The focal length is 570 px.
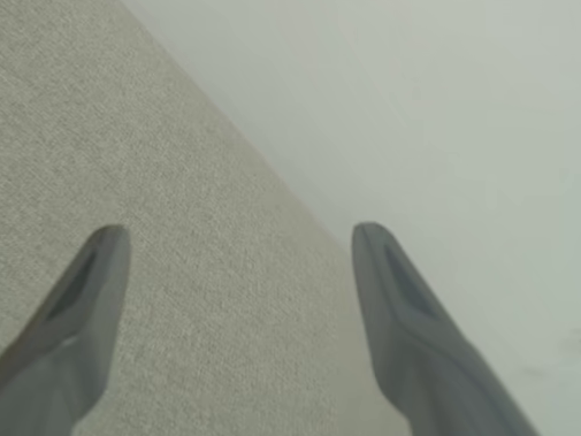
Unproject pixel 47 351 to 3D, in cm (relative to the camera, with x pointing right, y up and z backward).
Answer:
(-3.3, -1.8, -7.6)

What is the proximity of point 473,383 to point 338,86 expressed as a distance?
589 mm

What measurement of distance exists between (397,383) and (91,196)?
212 mm

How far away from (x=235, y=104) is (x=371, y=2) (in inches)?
7.40

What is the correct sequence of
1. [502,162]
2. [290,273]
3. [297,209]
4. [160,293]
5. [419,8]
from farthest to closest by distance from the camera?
[502,162]
[419,8]
[297,209]
[290,273]
[160,293]

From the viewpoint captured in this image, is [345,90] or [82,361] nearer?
[82,361]

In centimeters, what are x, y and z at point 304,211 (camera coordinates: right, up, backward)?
(1.1, 0.6, -48.4)

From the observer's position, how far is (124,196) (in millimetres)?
282

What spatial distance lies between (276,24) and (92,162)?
0.378 meters

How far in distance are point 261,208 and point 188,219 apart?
0.095 m

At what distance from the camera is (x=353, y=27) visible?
0.595 metres

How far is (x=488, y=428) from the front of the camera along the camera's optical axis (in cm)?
6.8

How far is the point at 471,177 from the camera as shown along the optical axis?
0.701 metres

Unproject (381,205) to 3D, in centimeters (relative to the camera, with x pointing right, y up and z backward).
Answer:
(11.6, 1.7, -73.1)

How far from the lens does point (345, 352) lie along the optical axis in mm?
405

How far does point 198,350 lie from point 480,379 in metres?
0.218

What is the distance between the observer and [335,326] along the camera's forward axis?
1.366ft

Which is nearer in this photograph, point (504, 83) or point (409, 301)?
point (409, 301)

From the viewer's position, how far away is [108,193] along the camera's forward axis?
274 millimetres

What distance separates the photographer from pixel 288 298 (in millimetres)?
373

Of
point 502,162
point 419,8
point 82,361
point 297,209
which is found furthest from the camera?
point 502,162

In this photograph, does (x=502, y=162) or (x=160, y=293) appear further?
(x=502, y=162)

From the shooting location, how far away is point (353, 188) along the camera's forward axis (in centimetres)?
71.8
